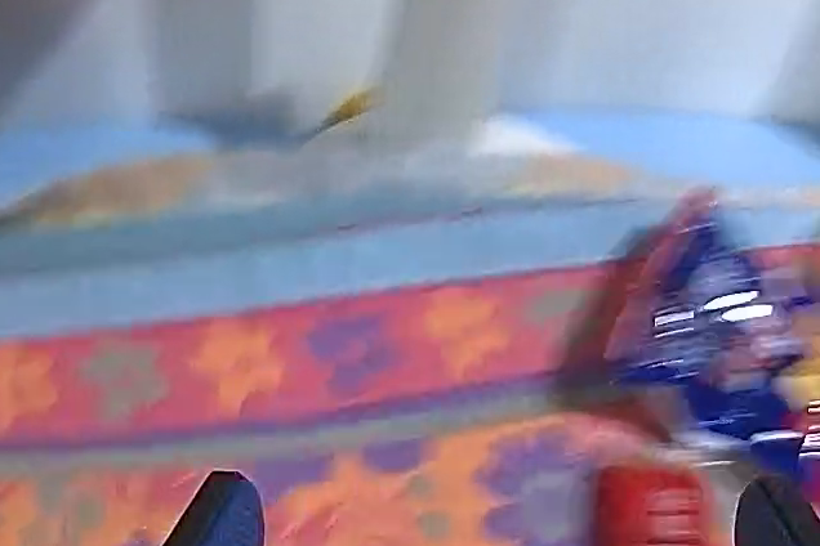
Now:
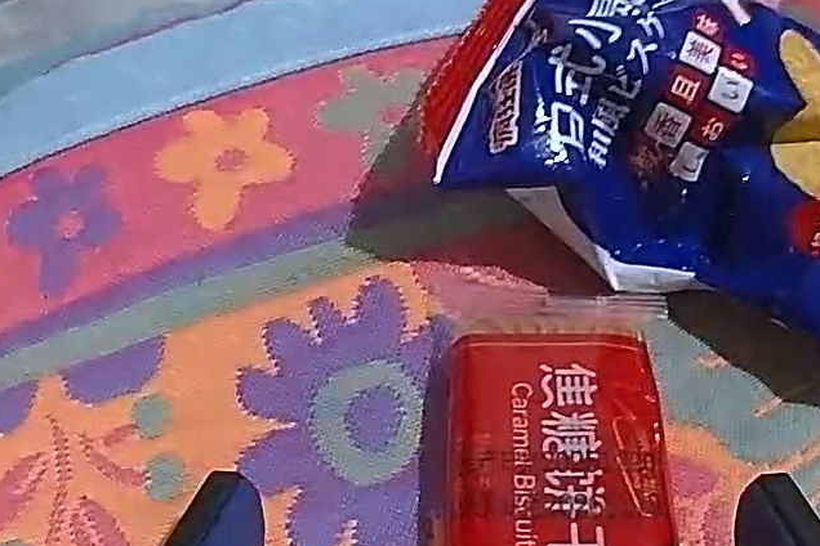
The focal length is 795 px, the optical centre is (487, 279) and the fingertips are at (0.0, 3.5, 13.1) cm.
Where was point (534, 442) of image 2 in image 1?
[654, 527]
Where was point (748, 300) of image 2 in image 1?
[766, 463]
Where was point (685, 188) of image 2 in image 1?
[743, 397]
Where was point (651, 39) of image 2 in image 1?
[743, 308]
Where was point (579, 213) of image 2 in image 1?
[685, 401]
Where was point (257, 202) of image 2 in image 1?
[486, 362]
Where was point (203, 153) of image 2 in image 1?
[453, 321]
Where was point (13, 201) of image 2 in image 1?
[309, 323]
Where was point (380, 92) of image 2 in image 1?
[570, 297]
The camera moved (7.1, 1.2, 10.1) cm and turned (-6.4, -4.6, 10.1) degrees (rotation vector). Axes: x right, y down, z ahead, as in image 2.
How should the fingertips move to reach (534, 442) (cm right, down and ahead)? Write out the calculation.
Match in image 1: (654, 527)
Lens distortion: small
Corrected for the turn = (654, 527) rotated by (6.4, 4.6, -10.1) degrees = (750, 399)
Parallax in x = 750 - 534 = 216 px
Pixels from centre = 750 - 487 = 263 px
Depth = (focal length · move right - pixels from centre · move ahead) / parallax = (795 · 7.1 - 263 · 10.1) / 216 = (5644.5 - 2656.3) / 216 = 2988.2 / 216 = 13.8 cm
Right of the camera = (x - centre x) · depth / focal length = (534 - 487) · 13.8 / 795 = 0.8 cm
Down from the camera = (y - centre y) · depth / focal length = (442 - 279) · 13.8 / 795 = 2.8 cm
Offset = (right, down, depth) - fingertips = (0.8, 2.8, 13.8) - (0.0, 3.5, 13.1) = (0.8, -0.7, 0.7) cm
Between the fingers? maybe
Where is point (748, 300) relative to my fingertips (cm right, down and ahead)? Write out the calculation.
Match in image 1: (766, 463)
Lens distortion: too large to triangulate
Estimated depth ≈ 15.3 cm
Right of the camera ≈ 5.2 cm
Down from the camera ≈ 0.4 cm
Offset = (right, down, depth) - fingertips = (5.2, 0.4, 15.3) - (0.0, 3.5, 13.1) = (5.2, -3.1, 2.2) cm
Between the fingers? no
